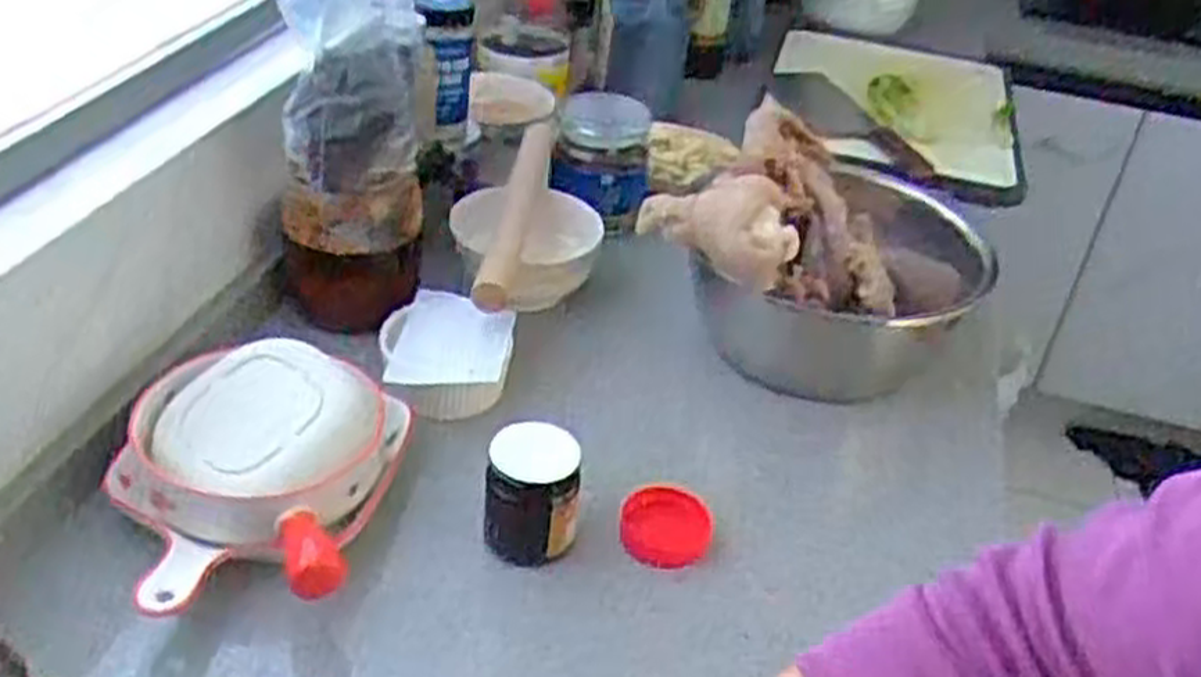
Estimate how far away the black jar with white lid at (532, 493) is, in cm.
69.6
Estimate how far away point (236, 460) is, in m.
0.635
